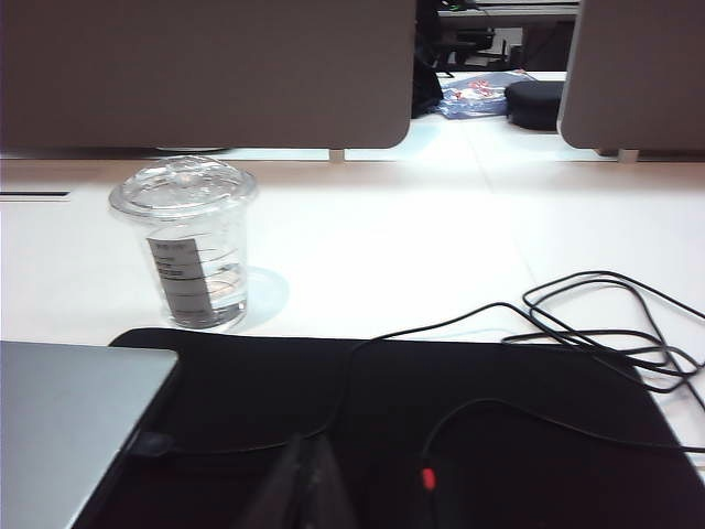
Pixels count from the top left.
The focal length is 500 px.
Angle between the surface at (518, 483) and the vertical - 89 degrees
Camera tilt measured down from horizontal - 30 degrees
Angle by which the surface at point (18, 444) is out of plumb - 90 degrees
